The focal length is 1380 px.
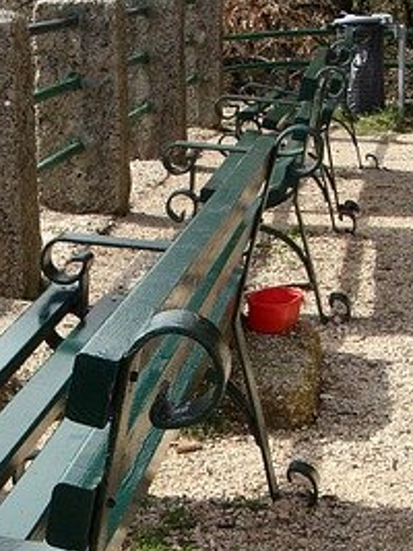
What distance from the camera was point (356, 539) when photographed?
11.8 ft

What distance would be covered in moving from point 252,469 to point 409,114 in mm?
8583

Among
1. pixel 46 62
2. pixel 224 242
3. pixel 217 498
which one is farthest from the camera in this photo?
pixel 46 62

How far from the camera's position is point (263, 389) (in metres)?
4.40

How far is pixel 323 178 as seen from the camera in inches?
312

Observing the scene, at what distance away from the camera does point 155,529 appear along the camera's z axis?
3.64 metres

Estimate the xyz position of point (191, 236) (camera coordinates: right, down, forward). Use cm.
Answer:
(-3, -7, 249)

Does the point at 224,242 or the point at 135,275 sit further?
the point at 135,275

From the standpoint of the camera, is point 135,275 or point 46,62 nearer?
point 135,275

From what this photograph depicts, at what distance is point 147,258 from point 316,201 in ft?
10.1

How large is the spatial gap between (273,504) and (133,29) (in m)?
5.80

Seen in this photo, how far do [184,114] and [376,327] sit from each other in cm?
387

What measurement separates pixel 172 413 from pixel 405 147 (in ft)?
29.2

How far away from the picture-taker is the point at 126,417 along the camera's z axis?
1880 mm

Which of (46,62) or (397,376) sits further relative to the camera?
(46,62)

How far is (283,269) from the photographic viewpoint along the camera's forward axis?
258 inches

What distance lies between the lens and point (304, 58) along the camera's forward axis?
12959 mm

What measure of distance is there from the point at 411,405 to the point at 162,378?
268 cm

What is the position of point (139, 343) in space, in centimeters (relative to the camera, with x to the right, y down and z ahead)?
(-9, 9, 180)

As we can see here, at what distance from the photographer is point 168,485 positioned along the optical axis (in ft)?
12.9

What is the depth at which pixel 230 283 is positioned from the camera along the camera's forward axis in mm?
3312

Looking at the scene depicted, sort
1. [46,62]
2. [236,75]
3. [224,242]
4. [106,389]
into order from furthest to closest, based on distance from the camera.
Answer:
[236,75] → [46,62] → [224,242] → [106,389]

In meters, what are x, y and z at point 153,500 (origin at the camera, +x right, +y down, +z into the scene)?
(-0.14, 0.62, 3.81)
